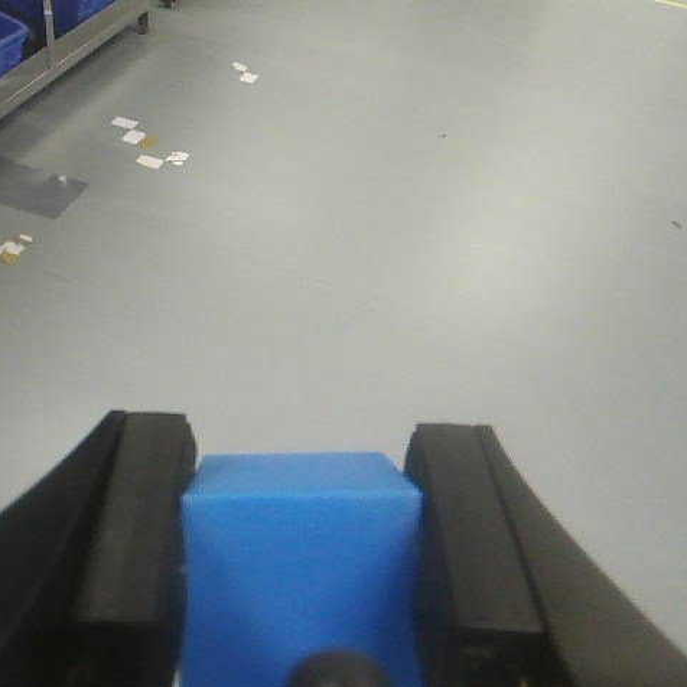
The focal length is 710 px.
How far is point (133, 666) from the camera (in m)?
0.085
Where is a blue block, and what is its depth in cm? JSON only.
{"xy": [300, 579], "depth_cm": 11.1}
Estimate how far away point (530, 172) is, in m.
2.118
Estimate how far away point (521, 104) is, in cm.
242.1
